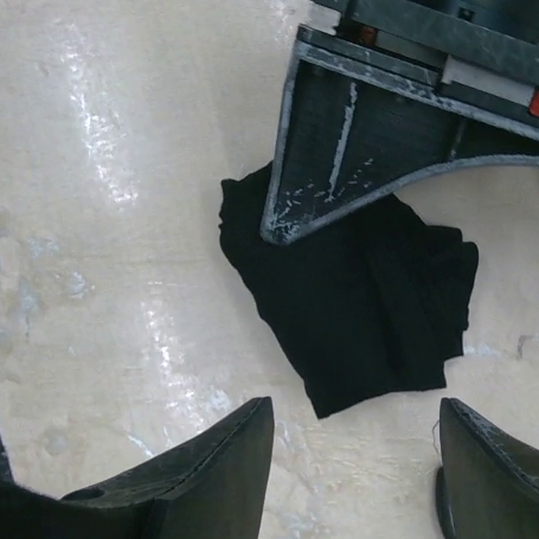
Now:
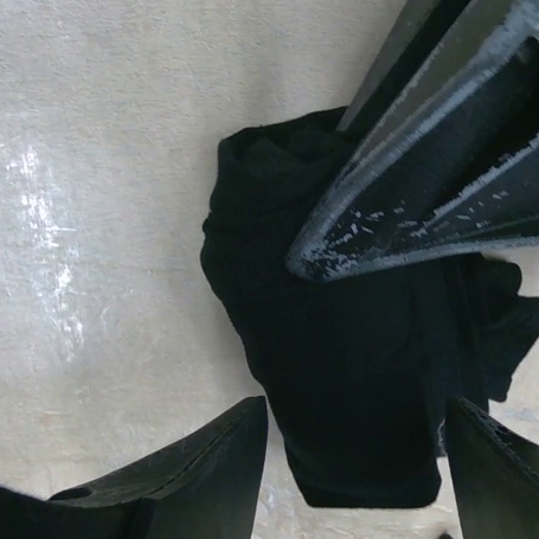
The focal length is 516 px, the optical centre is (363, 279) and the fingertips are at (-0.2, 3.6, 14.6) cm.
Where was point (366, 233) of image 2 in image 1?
[297, 205]
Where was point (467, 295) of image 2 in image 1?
[408, 247]
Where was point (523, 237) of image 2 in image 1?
[387, 184]
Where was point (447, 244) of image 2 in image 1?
[349, 202]
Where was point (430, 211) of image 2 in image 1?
[327, 181]
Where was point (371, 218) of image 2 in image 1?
[296, 194]
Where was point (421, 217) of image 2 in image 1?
[325, 187]
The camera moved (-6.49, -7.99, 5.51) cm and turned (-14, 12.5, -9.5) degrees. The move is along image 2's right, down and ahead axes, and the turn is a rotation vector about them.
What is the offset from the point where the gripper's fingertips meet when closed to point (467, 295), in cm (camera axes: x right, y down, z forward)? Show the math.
Same point in image 1: (408, 247)
Lens distortion: small
Without the rotation = (408, 247) rotated by (14, -12.5, 9.5) degrees = (310, 114)
Disparity in y = 114 - 295 = -181 px
Pixels from centre = 114 - 279 = -165 px
Depth = (focal length · move down - pixels from centre · move ahead) / disparity = (516 · (-7.99) - (-165) · 5.51) / (-181) = (-4122.84 - (-909.15)) / (-181) = -3213.69 / (-181) = 17.8 cm
Right of the camera = (x - centre x) · depth / focal length = (467 - 363) · 17.8 / 516 = 3.6 cm
Down from the camera = (y - centre y) · depth / focal length = (295 - 279) · 17.8 / 516 = 0.6 cm
From the fingertips = (right, down, depth) - fingertips = (3.6, 0.6, 17.8) - (-0.2, 3.6, 14.6) = (3.8, -3.0, 3.2) cm
Between the fingers? no
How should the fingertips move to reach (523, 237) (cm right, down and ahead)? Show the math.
Same point in image 1: (387, 184)
Lens distortion: small
Without the rotation = (387, 184) rotated by (14, -12.5, 9.5) degrees = (299, 39)
Disparity in x = 299 - 523 = -224 px
Pixels from centre = 299 - 363 = -64 px
Depth = (focal length · move right - pixels from centre · move ahead) / disparity = (516 · (-6.49) - (-64) · 5.51) / (-224) = (-3348.84 - (-352.64)) / (-224) = -2996.2 / (-224) = 13.4 cm
Right of the camera = (x - centre x) · depth / focal length = (523 - 363) · 13.4 / 516 = 4.2 cm
Down from the camera = (y - centre y) · depth / focal length = (237 - 279) · 13.4 / 516 = -1.1 cm
From the fingertips = (right, down, depth) - fingertips = (4.2, -1.1, 13.4) - (-0.2, 3.6, 14.6) = (4.4, -4.7, -1.2) cm
Between the fingers? no
